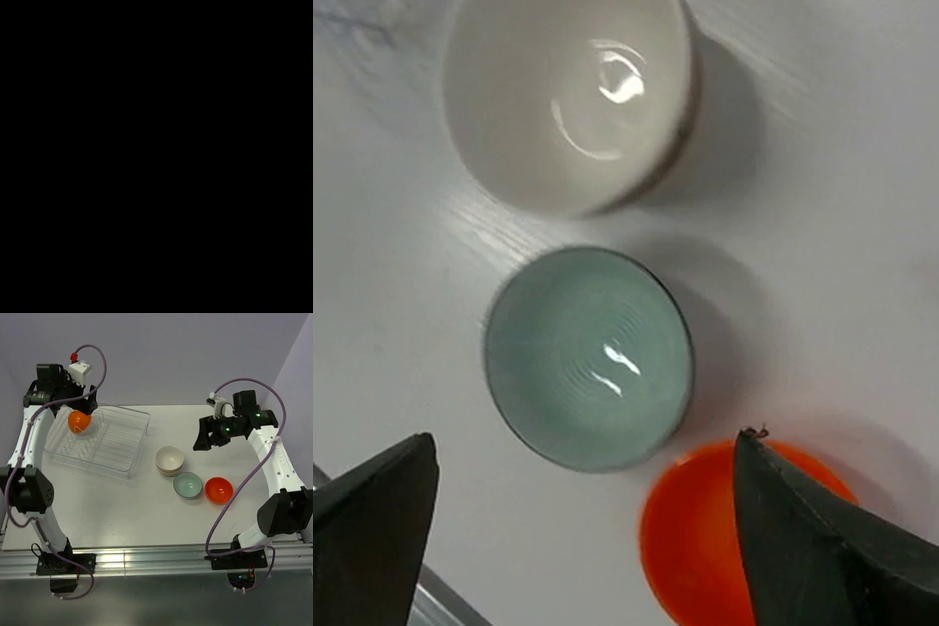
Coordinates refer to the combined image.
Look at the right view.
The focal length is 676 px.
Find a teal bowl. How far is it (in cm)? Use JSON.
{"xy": [588, 359], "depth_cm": 37.1}
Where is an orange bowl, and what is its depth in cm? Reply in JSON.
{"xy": [703, 551], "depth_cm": 35.5}
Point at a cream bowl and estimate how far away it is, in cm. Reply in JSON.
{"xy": [572, 81], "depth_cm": 35.4}
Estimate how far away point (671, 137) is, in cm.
27.5
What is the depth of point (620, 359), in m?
0.362
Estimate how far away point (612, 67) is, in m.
0.351
